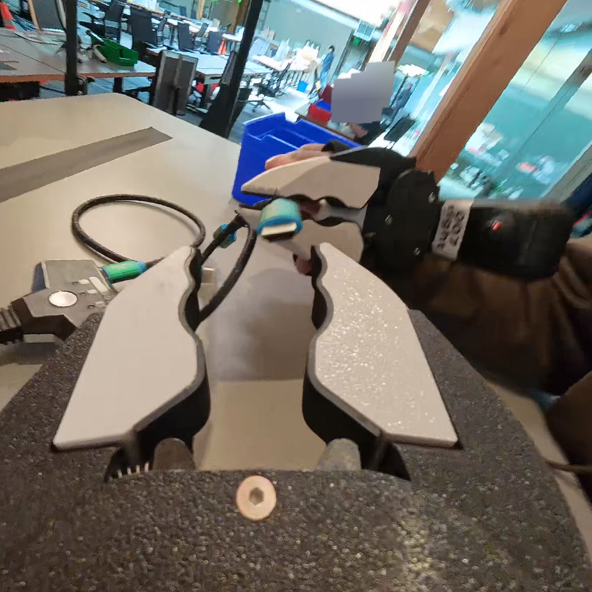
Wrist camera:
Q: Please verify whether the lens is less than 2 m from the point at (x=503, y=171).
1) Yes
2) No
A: 2)
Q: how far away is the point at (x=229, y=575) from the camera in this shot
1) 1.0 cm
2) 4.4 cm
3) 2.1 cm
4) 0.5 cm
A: 2)
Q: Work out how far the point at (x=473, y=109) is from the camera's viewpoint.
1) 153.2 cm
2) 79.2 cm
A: 1)
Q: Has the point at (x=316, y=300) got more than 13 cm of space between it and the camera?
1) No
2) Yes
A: 1)
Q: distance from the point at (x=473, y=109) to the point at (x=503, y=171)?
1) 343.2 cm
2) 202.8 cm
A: 1)
